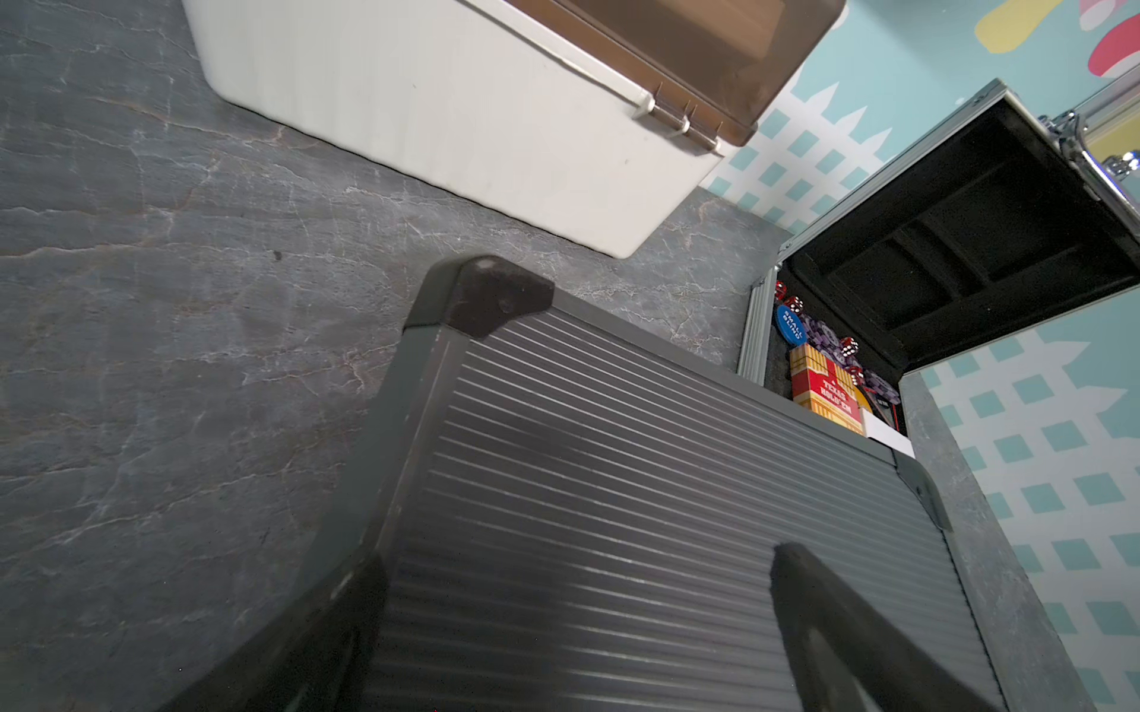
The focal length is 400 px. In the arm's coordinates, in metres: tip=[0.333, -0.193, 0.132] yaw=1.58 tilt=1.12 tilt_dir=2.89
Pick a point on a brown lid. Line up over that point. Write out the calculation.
Brown lid: pixel (714, 55)
Where the gripper would land: (527, 582)
Error right in the picture ≈ 0.067 m
Error up in the picture ≈ 0.239 m
Picture right, in the arm's axes = (cos(yaw), sin(yaw)) = (cos(1.58), sin(1.58)) = (-0.009, 1.000)
Picture up, in the arm's axes = (-sin(yaw), cos(yaw)) = (-1.000, -0.009)
Move = error right × picture right + error up × picture up = 0.067 × (-0.009, 1.000) + 0.239 × (-1.000, -0.009) = (-0.240, 0.065) m
New position = tip + move = (0.333, -0.193) + (-0.240, 0.065) = (0.093, -0.128) m
Length of the move = √((-0.240)² + 0.065²) = 0.249 m
Lined up before the move (within 0.02 m)? 0.249 ≥ 0.02, so no
